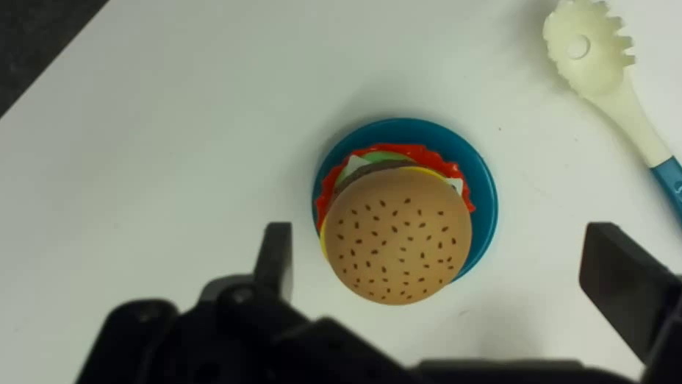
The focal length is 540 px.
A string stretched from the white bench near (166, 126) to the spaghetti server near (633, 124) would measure 10 inches.
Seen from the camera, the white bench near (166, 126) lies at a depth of 12 inches.
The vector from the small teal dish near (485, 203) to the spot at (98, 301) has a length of 10 inches.
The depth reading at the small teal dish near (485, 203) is 11 inches.
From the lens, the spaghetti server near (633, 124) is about 10 inches away.
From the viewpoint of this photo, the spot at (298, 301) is 13 inches away.
